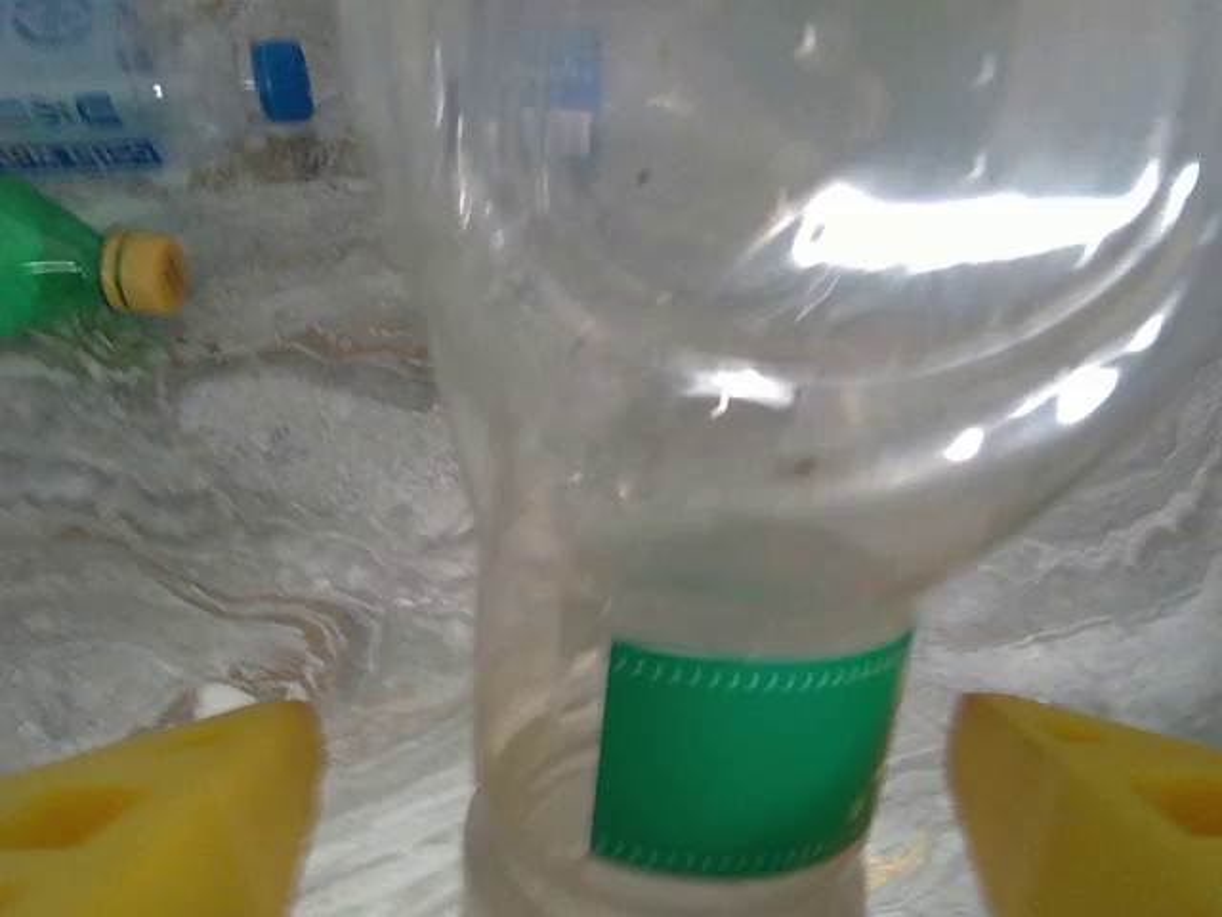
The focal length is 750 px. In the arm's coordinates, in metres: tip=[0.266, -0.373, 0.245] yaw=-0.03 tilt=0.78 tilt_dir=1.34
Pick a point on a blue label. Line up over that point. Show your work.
Blue label: pixel (62, 33)
Going straight down, the gripper lands at: (527, 713)
Error right in the image ≈ -0.188 m
Error up in the image ≈ 0.246 m
Image right, in the arm's axes = (cos(yaw), sin(yaw)) = (cos(-0.03), sin(-0.03)) = (1.000, -0.030)
Image up, in the arm's axes = (-sin(yaw), cos(yaw)) = (0.030, 1.000)
Move = error right × image right + error up × image up = -0.188 × (1.000, -0.030) + 0.246 × (0.030, 1.000) = (-0.181, 0.252) m
Target = tip + move = (0.266, -0.373) + (-0.181, 0.252) = (0.085, -0.121) m
Length of the move = √((-0.181)² + 0.252²) = 0.310 m
Already lined up (within 0.02 m)? 0.310 ≥ 0.02, so no
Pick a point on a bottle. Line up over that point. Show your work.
Bottle: pixel (62, 268)
Going straight down, the gripper lands at: (527, 713)
Error right in the image ≈ -0.181 m
Error up in the image ≈ 0.159 m
Image right, in the arm's axes = (cos(yaw), sin(yaw)) = (cos(-0.03), sin(-0.03)) = (1.000, -0.030)
Image up, in the arm's axes = (-sin(yaw), cos(yaw)) = (0.030, 1.000)
Move = error right × image right + error up × image up = -0.181 × (1.000, -0.030) + 0.159 × (0.030, 1.000) = (-0.176, 0.164) m
Target = tip + move = (0.266, -0.373) + (-0.176, 0.164) = (0.090, -0.209) m
Length of the move = √((-0.176)² + 0.164²) = 0.241 m
Already lined up (within 0.02 m)? 0.241 ≥ 0.02, so no
